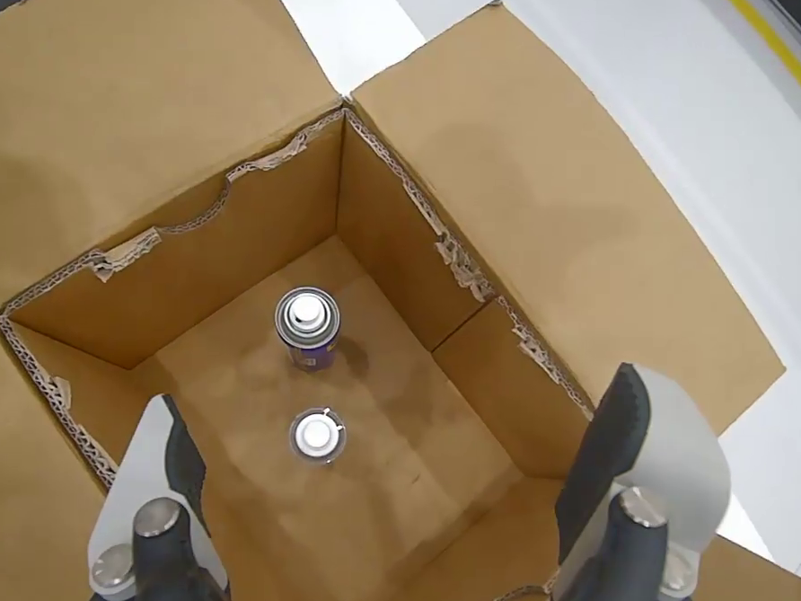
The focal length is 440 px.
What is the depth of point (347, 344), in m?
0.393
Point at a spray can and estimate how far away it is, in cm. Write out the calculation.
Pixel: (309, 322)
Endpoints: (276, 328), (338, 328)
Span in pixels = 338 - 276 = 62 px
Actual span ~ 4.2 cm
Depth = focal length * actual span / span in pixels = 440 * 4.2 / 62 = 29.8 cm
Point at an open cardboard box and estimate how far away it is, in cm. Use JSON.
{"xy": [612, 238], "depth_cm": 26.0}
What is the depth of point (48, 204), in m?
0.218
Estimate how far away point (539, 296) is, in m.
0.256
